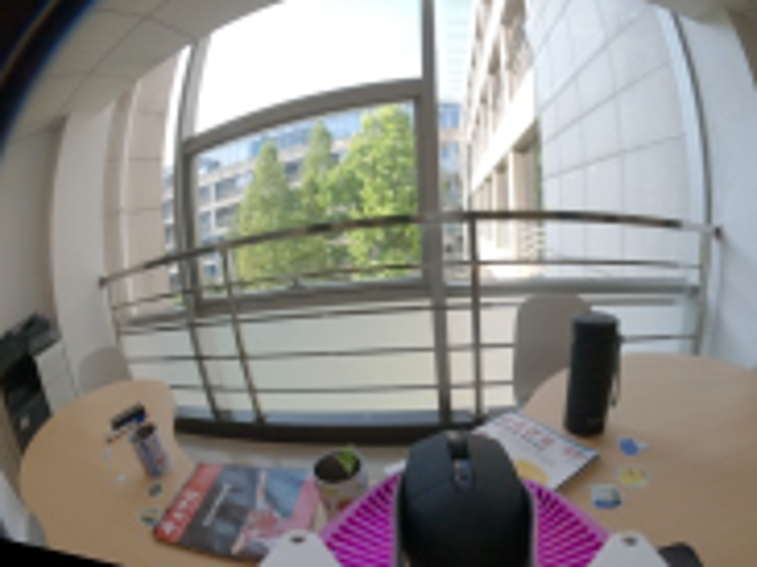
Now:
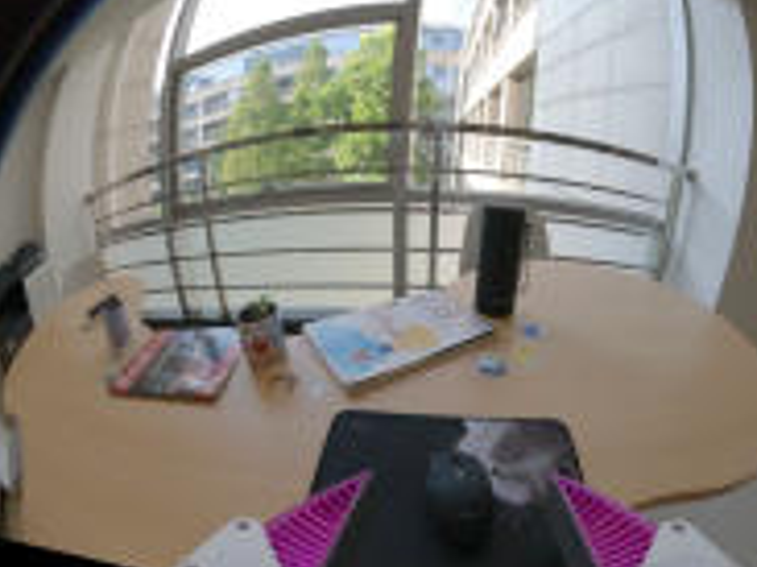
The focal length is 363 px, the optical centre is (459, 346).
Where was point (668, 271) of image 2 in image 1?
[705, 335]
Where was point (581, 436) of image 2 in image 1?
[705, 553]
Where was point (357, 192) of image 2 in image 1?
[391, 290]
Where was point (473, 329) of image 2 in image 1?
[575, 456]
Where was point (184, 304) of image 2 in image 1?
[213, 404]
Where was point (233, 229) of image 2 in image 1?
[263, 329]
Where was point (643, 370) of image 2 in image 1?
[738, 466]
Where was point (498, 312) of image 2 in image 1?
[591, 431]
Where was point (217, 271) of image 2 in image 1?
[248, 373]
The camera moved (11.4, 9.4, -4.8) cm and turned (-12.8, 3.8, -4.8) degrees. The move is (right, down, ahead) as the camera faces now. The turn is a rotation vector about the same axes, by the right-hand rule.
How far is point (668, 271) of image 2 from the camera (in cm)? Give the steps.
Same point in image 1: (705, 335)
Lens distortion: too large to triangulate
Depth by eye ~ 189.2 cm
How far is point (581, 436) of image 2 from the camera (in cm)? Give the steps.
Same point in image 1: (705, 553)
Lens distortion: too large to triangulate
Depth by eye ~ 43.6 cm
